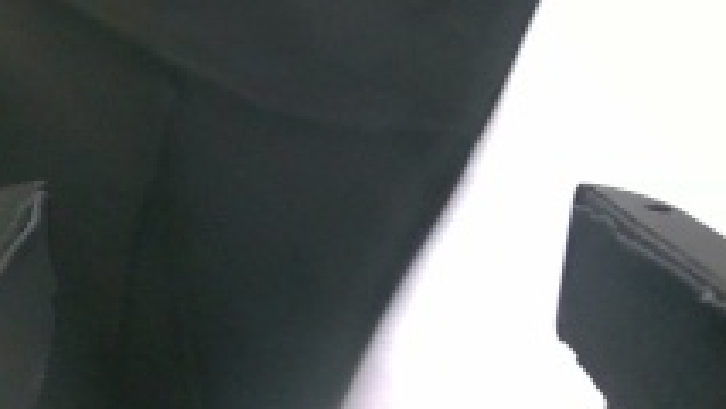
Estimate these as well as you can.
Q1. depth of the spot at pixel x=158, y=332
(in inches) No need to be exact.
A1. 5 inches

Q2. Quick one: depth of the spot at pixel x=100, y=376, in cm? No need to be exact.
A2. 11 centimeters

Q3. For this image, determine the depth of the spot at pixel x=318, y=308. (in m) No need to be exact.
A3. 0.12 meters

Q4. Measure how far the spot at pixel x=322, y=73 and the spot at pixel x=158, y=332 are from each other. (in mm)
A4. 67 millimeters

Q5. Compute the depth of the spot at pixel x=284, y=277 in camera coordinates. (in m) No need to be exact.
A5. 0.12 meters

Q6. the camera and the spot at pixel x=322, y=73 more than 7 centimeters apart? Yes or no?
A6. yes

